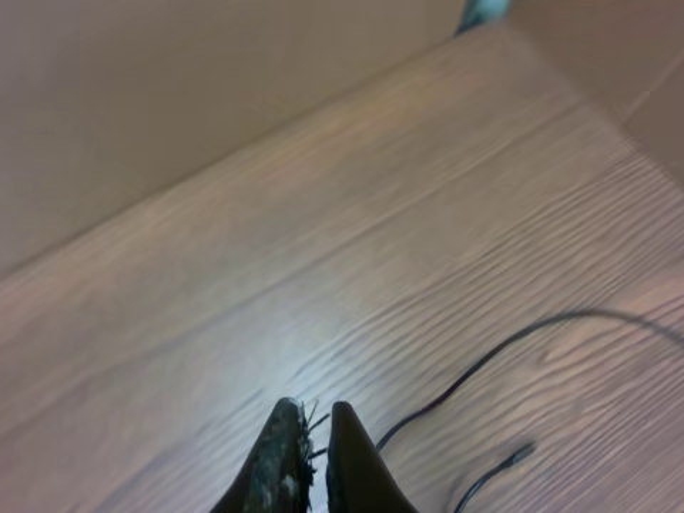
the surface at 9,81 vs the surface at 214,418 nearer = surface at 9,81
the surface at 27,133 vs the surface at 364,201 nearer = surface at 27,133
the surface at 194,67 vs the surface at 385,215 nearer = surface at 194,67
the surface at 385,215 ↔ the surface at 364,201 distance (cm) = 2.9
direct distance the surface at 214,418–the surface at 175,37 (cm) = 34.5
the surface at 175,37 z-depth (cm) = 38.5
